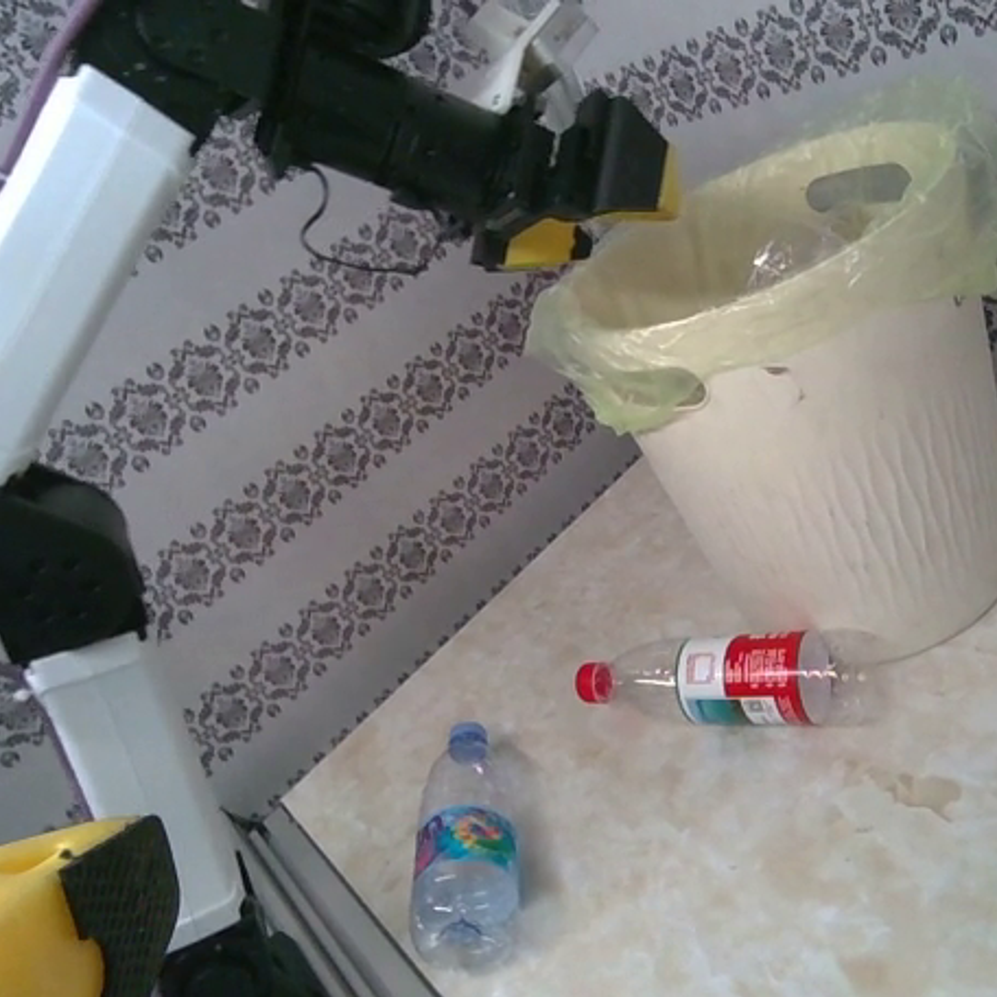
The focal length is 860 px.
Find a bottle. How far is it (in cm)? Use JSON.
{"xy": [466, 895], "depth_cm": 53.9}
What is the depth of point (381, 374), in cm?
87.2
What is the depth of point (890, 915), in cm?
47.0
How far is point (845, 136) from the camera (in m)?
0.60
